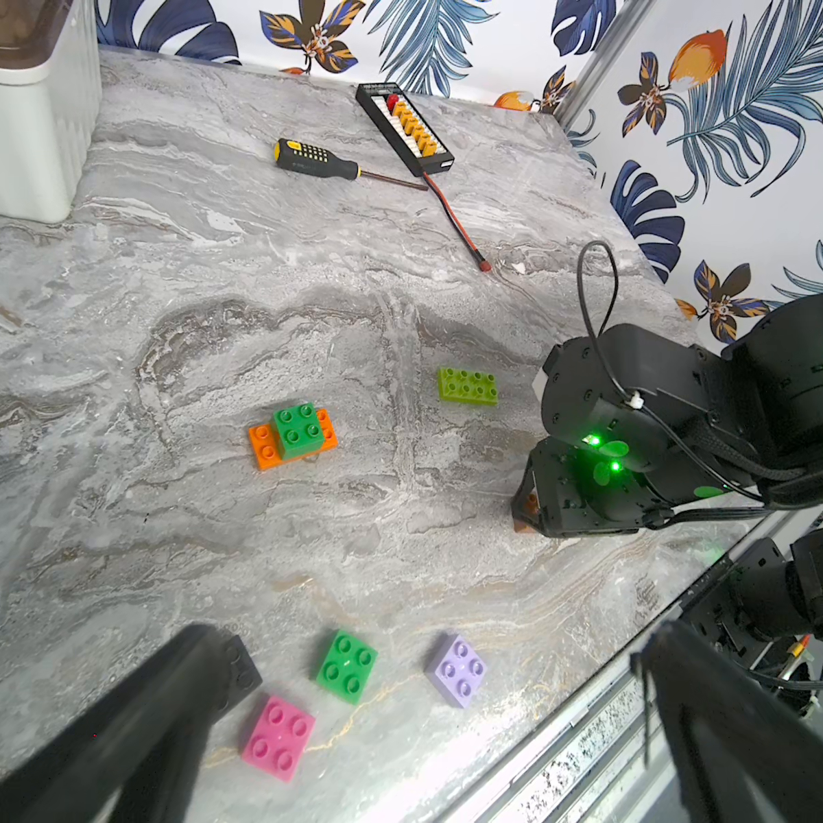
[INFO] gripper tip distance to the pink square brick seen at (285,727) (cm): 24.9
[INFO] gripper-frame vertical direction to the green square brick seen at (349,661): down
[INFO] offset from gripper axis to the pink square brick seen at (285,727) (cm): left by 9.2; down by 20.9
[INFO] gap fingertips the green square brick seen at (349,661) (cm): 25.1
